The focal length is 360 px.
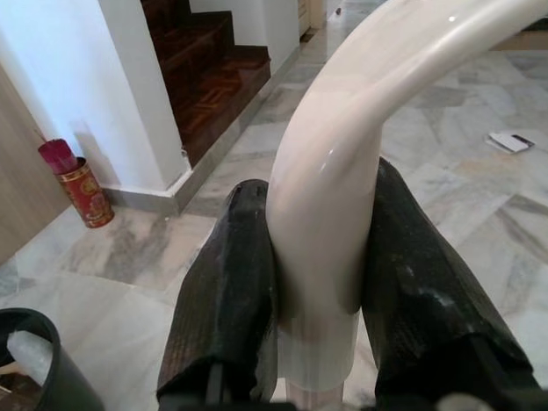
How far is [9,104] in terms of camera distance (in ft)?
3.431

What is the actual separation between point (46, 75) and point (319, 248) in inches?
46.22

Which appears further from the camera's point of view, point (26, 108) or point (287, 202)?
point (26, 108)

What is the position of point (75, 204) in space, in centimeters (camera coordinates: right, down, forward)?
(-62.6, -0.5, 112.5)

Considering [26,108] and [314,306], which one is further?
[26,108]

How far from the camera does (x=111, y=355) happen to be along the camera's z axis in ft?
2.816

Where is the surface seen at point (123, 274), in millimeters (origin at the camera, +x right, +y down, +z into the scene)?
(-432, 197, 1024)

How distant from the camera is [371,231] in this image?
0.067 meters

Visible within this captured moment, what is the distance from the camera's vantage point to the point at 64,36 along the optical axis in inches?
34.59

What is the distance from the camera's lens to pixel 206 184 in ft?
4.312

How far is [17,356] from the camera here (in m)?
0.653

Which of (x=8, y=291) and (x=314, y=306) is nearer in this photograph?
(x=314, y=306)

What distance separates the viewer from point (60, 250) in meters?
1.128

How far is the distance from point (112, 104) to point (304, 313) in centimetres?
104.4

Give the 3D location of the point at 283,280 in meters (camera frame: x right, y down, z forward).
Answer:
(0.002, 0.015, 0.070)

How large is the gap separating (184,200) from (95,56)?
1.659ft

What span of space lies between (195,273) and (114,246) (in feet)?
3.827

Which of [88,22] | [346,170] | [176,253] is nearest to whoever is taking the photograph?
[346,170]

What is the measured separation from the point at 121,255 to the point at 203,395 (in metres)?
1.123

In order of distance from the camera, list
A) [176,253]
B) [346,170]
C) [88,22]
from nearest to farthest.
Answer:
[346,170] → [88,22] → [176,253]

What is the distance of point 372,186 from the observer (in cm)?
6.2

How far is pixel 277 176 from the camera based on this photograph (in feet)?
0.207

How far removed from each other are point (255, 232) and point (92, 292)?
1072 millimetres
